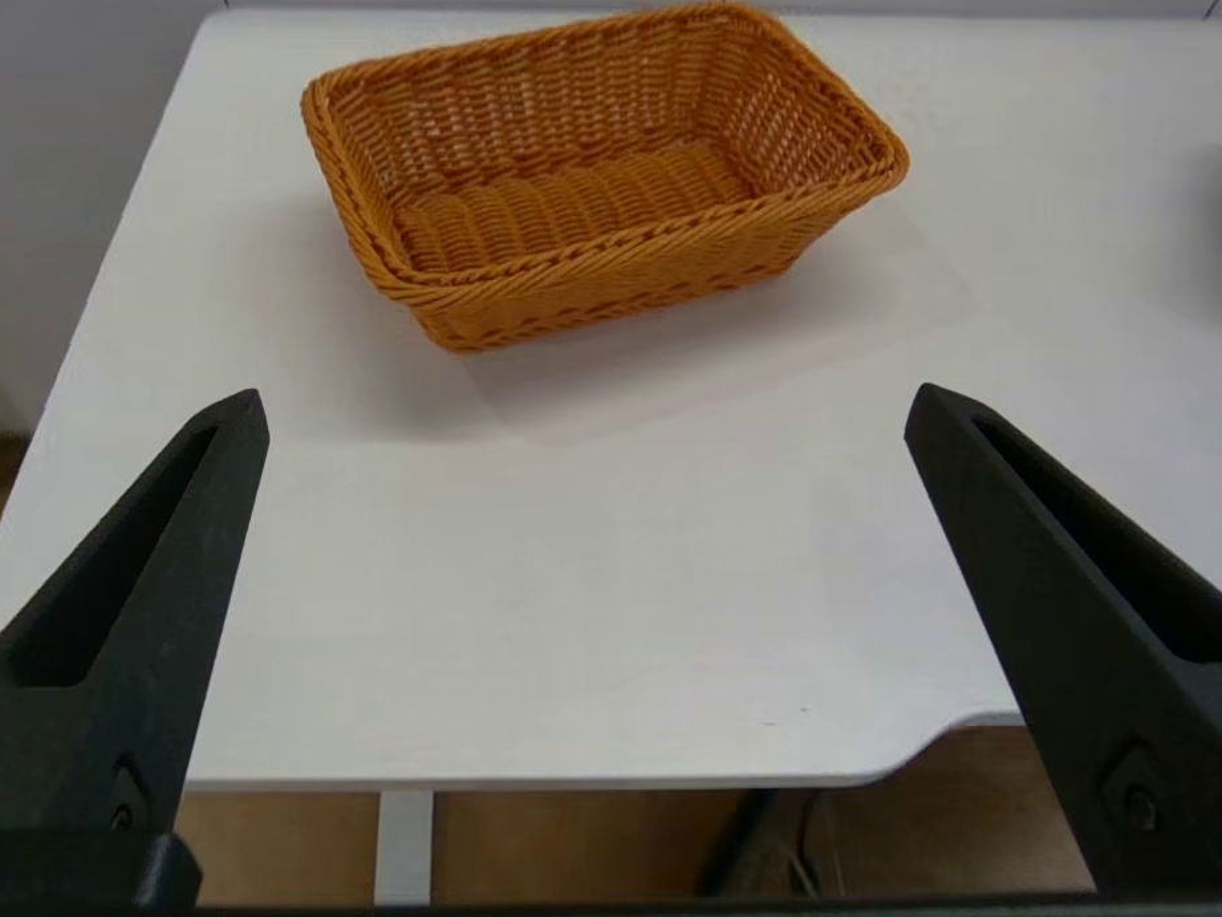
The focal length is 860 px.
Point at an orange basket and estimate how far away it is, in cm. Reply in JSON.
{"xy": [597, 161], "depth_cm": 56.1}
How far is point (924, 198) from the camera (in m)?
0.57
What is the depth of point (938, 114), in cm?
62.2
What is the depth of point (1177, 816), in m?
0.07
